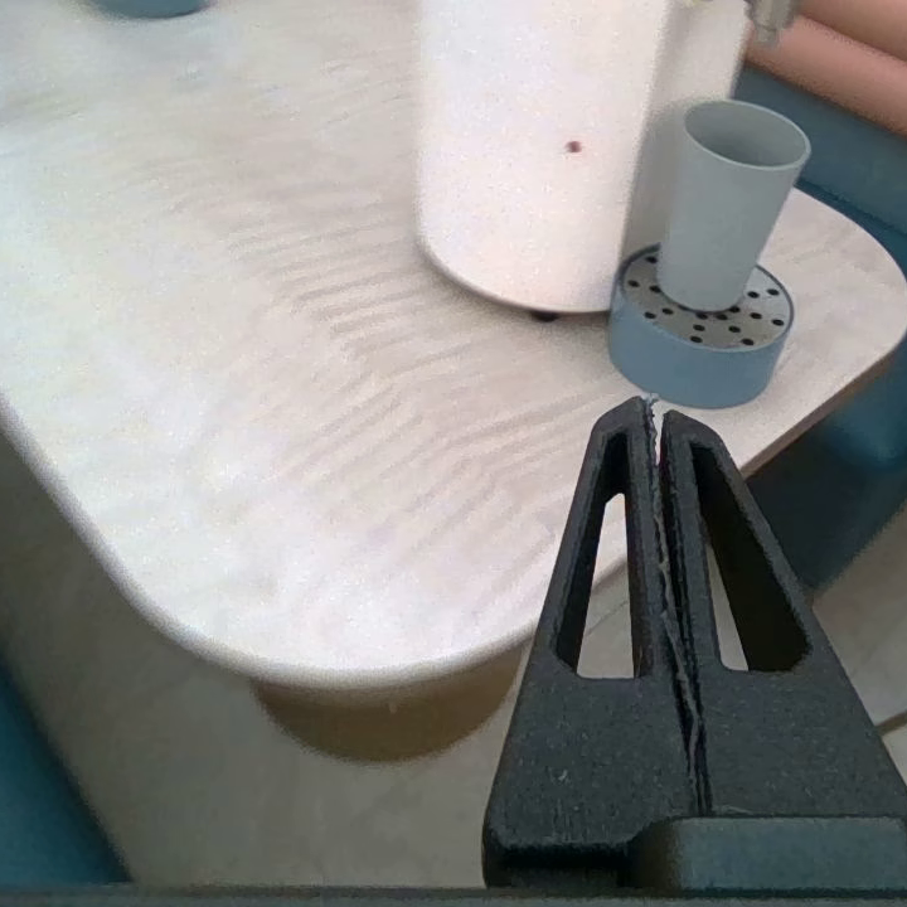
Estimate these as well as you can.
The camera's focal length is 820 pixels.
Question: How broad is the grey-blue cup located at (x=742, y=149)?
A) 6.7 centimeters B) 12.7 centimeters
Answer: A

